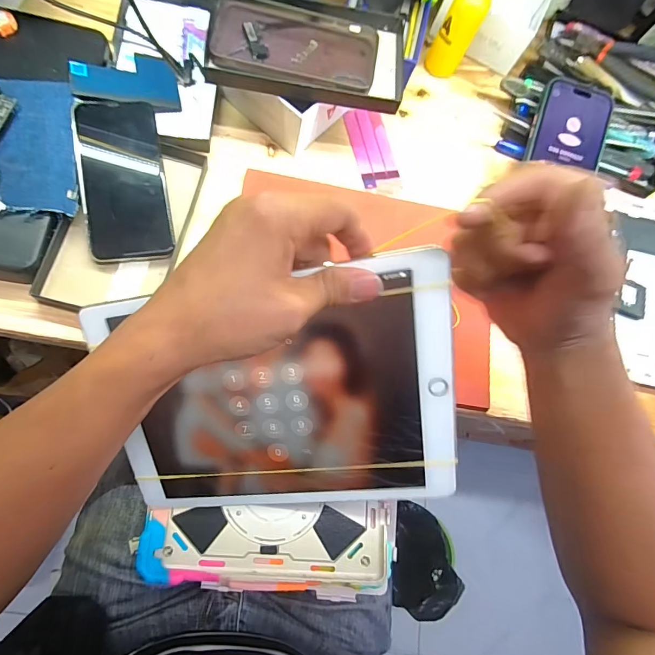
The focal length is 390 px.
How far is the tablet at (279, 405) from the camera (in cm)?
26.5
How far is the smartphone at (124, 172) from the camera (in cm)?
33.2
